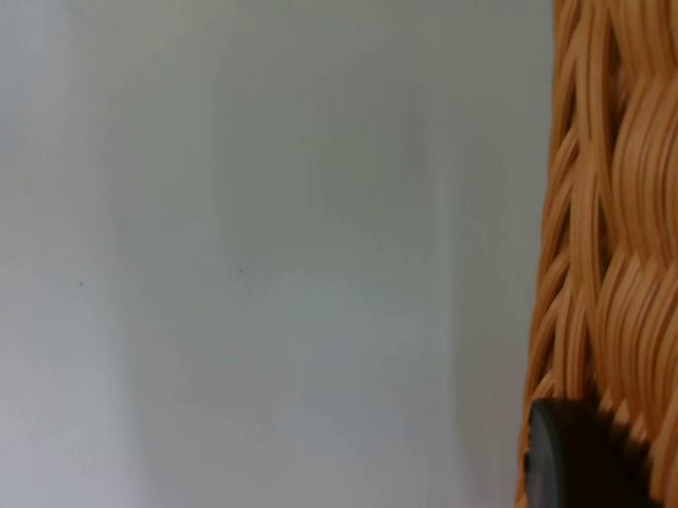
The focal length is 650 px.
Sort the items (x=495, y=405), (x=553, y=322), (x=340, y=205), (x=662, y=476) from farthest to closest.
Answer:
1. (x=495, y=405)
2. (x=340, y=205)
3. (x=553, y=322)
4. (x=662, y=476)

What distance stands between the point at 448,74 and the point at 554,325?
0.419ft

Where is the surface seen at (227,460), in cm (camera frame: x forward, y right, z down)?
(22.0, -3.9, 6.6)

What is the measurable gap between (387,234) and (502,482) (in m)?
0.12

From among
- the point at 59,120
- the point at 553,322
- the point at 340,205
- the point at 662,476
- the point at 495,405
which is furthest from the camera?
the point at 495,405

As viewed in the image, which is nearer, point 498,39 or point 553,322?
point 553,322

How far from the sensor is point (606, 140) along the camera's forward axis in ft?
0.38

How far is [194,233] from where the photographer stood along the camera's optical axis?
20.4 cm

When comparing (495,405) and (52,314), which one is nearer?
(52,314)

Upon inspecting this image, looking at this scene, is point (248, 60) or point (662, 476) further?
point (248, 60)

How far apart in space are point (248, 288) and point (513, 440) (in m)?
0.13

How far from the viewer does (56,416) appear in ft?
0.64

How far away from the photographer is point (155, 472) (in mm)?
210

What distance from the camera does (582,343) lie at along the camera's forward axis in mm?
125

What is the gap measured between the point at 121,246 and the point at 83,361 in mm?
37

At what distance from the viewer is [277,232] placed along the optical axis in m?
0.21

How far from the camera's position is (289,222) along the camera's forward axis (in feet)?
0.71

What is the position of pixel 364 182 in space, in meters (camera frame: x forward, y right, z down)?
(0.225, 0.008, -0.029)

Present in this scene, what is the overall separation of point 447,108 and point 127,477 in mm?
165

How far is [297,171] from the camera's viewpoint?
0.21 meters

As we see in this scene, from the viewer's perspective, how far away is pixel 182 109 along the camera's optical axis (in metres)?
0.20

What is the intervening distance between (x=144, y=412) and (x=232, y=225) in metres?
0.07

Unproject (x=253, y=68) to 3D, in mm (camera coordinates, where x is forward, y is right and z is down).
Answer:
(204, -28, -62)
